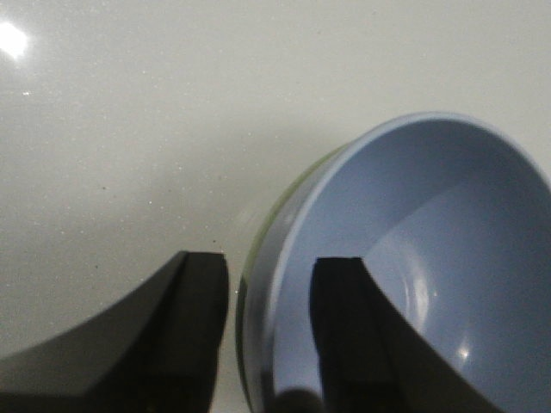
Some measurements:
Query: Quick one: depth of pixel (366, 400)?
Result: Roughly 7.3 centimeters.
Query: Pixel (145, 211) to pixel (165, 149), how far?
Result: Looks like 2.9 centimeters.
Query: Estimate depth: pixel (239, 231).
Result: Around 19.2 centimeters.
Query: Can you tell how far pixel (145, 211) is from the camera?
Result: I'd estimate 18.6 centimeters.
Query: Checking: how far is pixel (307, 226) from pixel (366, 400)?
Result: About 9.6 centimeters, straight-line.
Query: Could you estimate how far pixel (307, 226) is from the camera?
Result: It's roughly 16.6 centimeters from the lens.
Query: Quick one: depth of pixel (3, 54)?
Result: Maybe 18.2 centimeters.
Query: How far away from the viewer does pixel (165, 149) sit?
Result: Pixel (165, 149) sits about 19.0 centimeters away.
